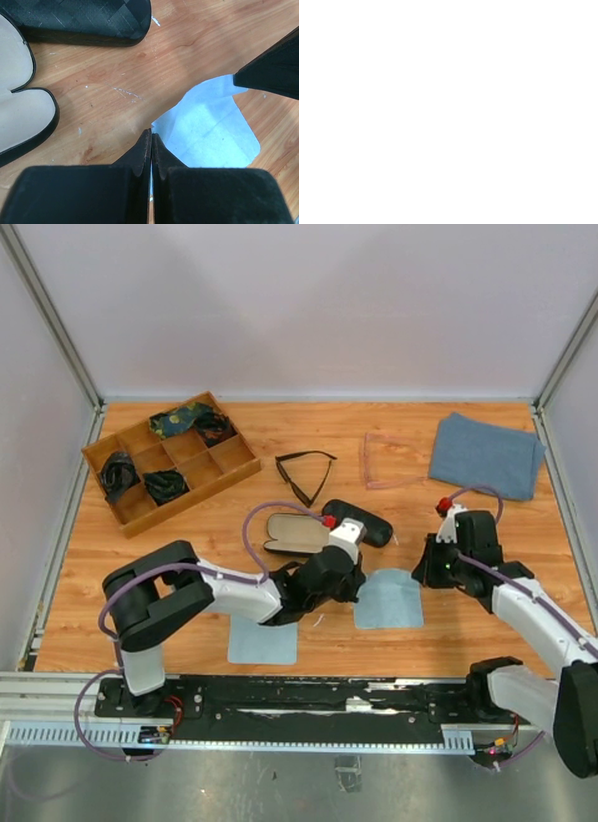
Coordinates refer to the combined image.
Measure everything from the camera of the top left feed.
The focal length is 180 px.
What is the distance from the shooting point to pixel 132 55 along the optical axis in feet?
0.600

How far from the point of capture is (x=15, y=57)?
0.433ft

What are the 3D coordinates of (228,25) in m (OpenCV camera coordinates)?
(0.097, -0.113, 0.230)

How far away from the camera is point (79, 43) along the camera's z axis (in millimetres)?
160

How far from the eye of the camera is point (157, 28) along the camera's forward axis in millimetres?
196

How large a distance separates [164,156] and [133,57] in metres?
0.123

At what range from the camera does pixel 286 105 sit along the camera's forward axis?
0.244 m

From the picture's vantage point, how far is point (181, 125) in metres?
0.188

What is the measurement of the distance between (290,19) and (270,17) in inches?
1.66

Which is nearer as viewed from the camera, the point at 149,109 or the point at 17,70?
the point at 17,70

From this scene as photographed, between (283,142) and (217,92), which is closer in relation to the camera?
(217,92)

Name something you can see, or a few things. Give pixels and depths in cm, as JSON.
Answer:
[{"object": "blue cloth", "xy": [210, 131], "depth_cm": 20.0}]

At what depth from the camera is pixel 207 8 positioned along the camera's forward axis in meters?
0.223

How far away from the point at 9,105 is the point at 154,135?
11.2 cm

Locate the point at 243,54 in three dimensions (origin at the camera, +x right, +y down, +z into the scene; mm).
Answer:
(116, -76, 231)

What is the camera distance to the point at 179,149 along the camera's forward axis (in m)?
0.186

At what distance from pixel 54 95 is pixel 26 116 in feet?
0.093

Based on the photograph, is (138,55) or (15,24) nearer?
(15,24)
